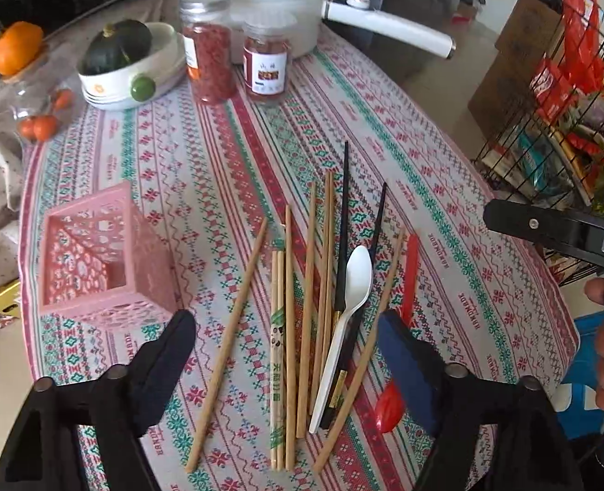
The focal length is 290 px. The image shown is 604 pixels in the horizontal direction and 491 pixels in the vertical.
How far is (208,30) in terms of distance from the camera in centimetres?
23.7

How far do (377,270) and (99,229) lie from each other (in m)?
0.24

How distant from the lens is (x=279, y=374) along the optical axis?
8.27 inches

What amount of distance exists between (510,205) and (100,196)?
252mm

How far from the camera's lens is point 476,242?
28.7cm

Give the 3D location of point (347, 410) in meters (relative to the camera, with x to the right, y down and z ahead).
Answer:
(0.038, 0.133, 0.201)

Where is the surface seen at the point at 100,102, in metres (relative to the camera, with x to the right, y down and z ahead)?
(-0.270, -0.191, 0.277)

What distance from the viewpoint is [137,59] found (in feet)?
0.88

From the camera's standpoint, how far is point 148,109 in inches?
12.56

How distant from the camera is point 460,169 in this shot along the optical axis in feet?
1.08

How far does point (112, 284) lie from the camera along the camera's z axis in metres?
0.22

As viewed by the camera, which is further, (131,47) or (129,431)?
(131,47)

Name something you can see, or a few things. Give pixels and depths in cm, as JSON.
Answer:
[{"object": "white spoon", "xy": [350, 305], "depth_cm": 23.7}, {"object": "pink basket", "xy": [98, 260], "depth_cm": 21.0}]

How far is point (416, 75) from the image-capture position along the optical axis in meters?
0.97

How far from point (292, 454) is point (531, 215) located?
23.0 centimetres

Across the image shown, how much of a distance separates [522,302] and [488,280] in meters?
0.06

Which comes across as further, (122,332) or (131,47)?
(131,47)

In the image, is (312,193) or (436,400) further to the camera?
(312,193)
